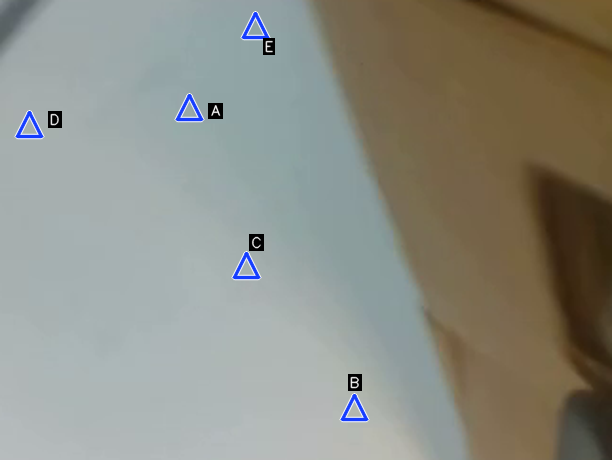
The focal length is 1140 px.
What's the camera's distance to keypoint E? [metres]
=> About 0.637 metres.
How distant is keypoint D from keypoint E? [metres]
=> About 0.139 metres.
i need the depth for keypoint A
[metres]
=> About 0.615 metres.
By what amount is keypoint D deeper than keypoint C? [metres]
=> About 0.100 metres.
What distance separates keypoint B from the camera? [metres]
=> About 0.484 metres.
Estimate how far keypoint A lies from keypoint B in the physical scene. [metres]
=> About 0.210 metres.
